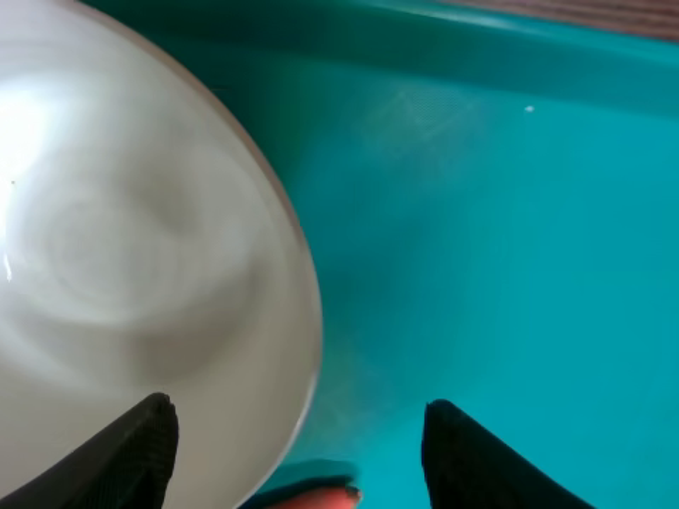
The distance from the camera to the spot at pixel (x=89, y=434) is 5 in.
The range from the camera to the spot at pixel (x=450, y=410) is 3 in.
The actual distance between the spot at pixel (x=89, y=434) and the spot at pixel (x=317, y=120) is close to 4 in.
